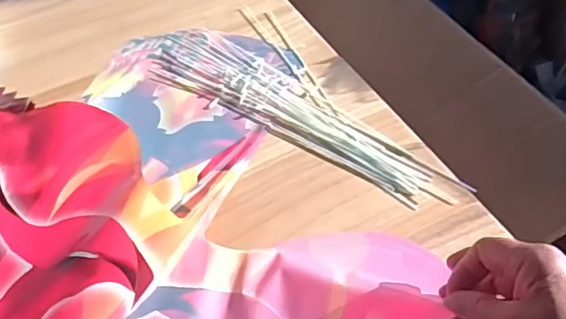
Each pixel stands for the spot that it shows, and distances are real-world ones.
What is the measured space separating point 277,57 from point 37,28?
13.68 inches

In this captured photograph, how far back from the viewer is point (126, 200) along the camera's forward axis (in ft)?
1.498

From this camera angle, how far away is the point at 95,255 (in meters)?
0.426

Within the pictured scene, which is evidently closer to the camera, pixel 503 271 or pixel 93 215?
pixel 503 271

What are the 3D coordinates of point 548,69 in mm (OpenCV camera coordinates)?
(387, -131, 742)

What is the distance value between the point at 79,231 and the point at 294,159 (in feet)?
0.693

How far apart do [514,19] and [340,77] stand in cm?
34.1

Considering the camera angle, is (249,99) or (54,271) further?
(249,99)

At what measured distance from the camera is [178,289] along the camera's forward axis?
43.2 centimetres

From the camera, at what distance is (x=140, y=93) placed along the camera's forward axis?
59.6cm

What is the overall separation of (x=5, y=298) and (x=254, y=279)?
0.207 metres

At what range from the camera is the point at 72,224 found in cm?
46.2

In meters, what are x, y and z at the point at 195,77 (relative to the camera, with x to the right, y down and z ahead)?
(-0.104, -0.097, 0.604)

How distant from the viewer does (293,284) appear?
415 mm

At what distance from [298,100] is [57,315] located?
0.318m

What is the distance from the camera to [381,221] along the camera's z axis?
0.461 meters

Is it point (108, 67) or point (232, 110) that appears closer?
point (232, 110)

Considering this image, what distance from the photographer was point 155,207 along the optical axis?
0.450 meters

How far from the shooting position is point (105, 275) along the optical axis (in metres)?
0.411

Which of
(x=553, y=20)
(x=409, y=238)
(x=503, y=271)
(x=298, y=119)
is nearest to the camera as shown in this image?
(x=503, y=271)

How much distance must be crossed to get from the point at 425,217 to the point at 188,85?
0.310m

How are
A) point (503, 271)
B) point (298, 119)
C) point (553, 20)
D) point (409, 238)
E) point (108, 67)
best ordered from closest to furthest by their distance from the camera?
point (503, 271) < point (409, 238) < point (298, 119) < point (108, 67) < point (553, 20)

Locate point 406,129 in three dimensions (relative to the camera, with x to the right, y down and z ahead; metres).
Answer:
(0.129, -0.031, 0.529)
